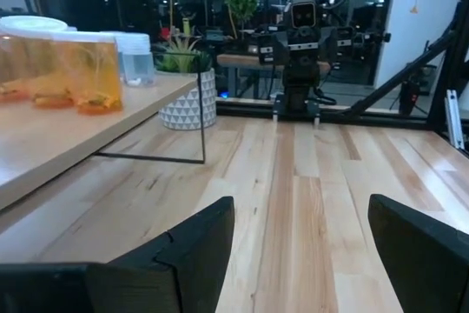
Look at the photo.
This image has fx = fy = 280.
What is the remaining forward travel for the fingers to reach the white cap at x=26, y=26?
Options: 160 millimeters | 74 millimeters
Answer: 160 millimeters
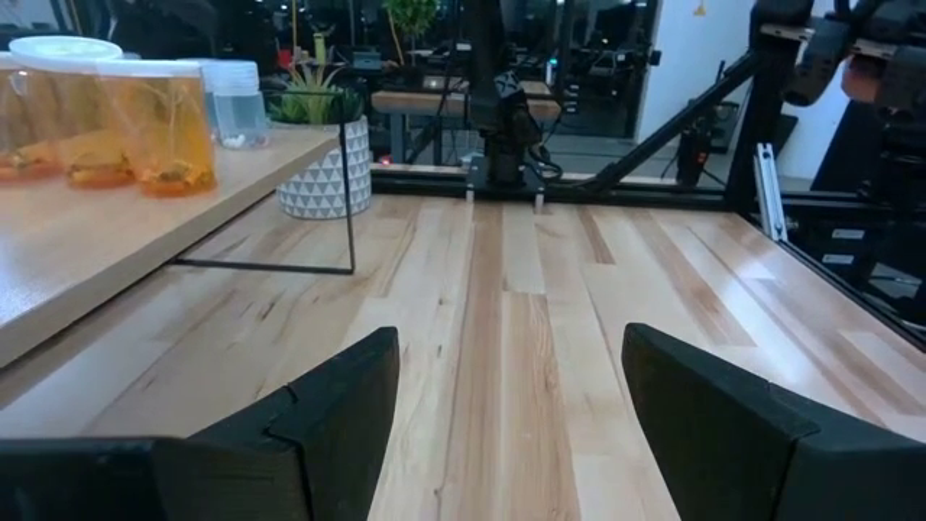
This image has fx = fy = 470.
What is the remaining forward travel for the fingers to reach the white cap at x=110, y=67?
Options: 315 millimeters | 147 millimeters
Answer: 147 millimeters
